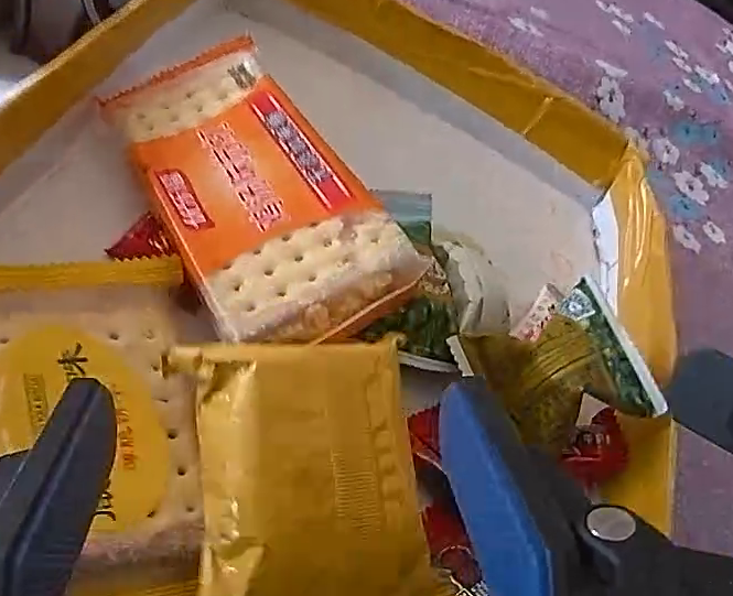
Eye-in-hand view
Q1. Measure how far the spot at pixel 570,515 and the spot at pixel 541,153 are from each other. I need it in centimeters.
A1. 26.2 cm

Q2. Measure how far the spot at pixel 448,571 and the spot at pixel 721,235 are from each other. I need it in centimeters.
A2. 29.6 cm

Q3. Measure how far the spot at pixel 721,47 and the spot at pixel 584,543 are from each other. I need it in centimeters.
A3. 67.0 cm

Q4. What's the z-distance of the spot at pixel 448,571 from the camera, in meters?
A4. 0.174 m

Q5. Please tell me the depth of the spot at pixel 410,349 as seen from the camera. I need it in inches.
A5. 8.5 in

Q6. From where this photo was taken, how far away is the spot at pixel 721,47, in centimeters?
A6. 59.0 cm

